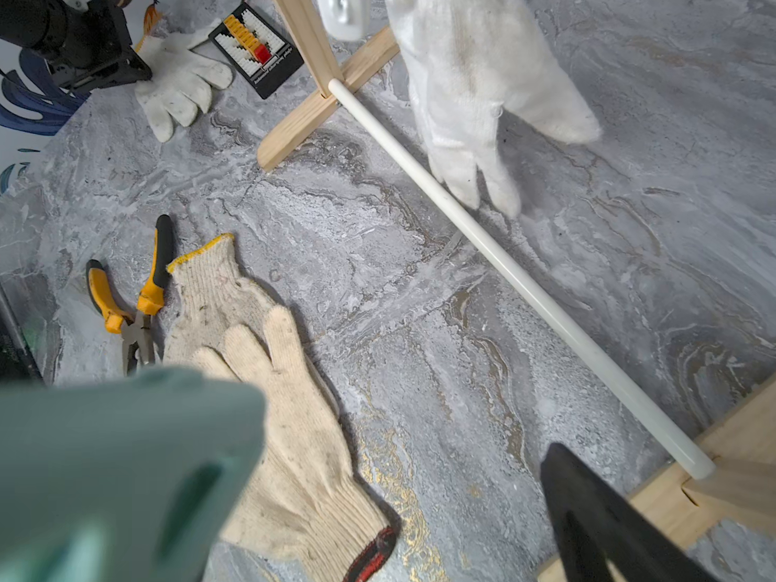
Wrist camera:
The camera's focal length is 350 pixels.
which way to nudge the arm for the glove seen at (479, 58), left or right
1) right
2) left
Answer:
1)
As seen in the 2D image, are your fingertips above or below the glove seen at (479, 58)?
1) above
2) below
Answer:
2)
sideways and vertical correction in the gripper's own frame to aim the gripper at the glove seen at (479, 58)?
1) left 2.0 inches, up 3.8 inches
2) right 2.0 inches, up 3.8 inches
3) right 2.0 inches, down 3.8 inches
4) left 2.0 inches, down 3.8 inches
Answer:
2)
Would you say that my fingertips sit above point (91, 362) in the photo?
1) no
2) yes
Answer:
1)
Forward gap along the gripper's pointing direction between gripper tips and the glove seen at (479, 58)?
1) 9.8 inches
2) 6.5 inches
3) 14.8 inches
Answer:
2)
